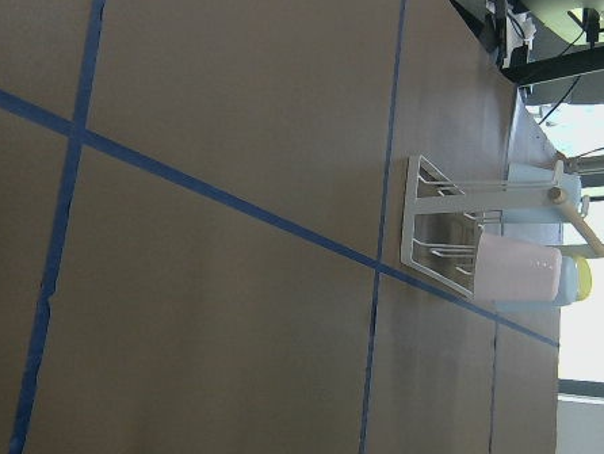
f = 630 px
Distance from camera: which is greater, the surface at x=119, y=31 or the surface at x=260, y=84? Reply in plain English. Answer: Measured from the camera, the farther of the surface at x=119, y=31 and the surface at x=260, y=84 is the surface at x=260, y=84.
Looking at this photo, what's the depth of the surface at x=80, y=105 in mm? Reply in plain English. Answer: The distance from the camera to the surface at x=80, y=105 is 386 millimetres.
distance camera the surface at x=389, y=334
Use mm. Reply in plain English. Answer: The distance from the camera to the surface at x=389, y=334 is 706 millimetres.
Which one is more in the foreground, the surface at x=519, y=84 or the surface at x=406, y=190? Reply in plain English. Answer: Weighing the surface at x=519, y=84 against the surface at x=406, y=190 for camera distance, the nearer is the surface at x=406, y=190.
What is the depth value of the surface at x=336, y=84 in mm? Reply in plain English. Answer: The depth at the surface at x=336, y=84 is 637 millimetres.
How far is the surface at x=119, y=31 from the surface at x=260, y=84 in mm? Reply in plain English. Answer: The estimated distance from the surface at x=260, y=84 to the surface at x=119, y=31 is 147 millimetres.
